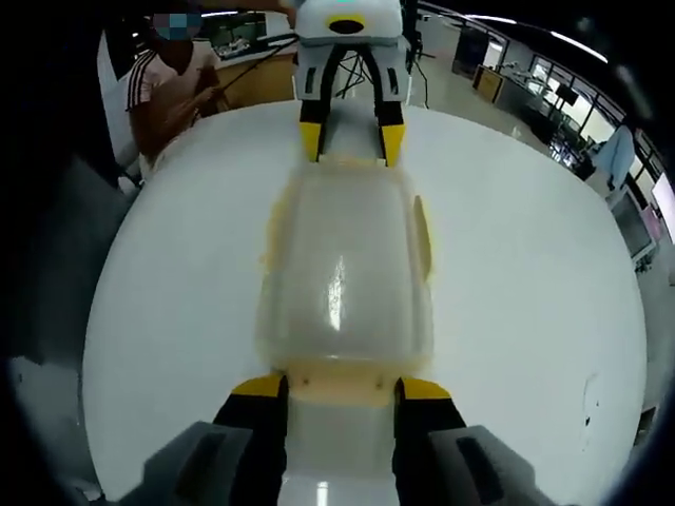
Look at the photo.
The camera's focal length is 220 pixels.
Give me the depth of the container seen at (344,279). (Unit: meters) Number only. 0.139
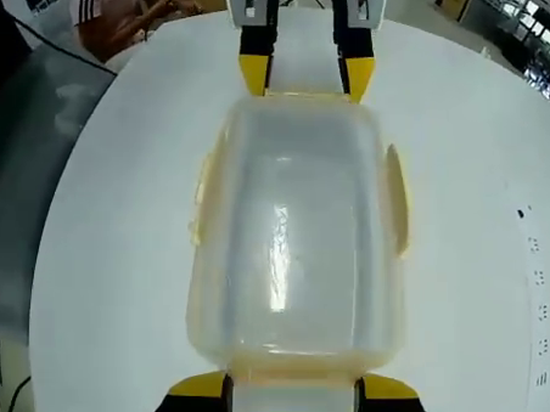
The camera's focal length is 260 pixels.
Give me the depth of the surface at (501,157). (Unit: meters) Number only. 0.248
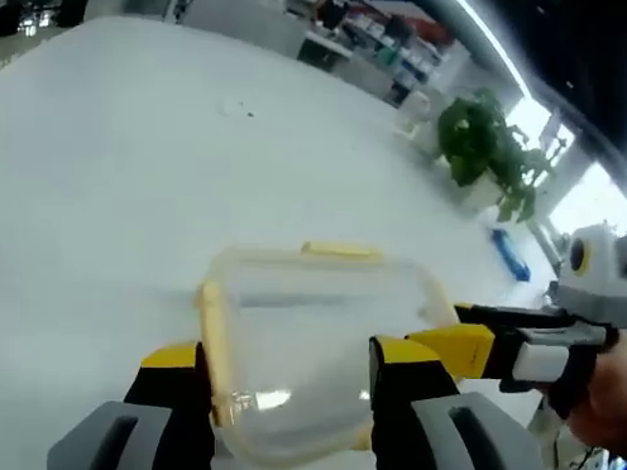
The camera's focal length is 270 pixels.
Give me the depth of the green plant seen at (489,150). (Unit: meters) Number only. 0.505
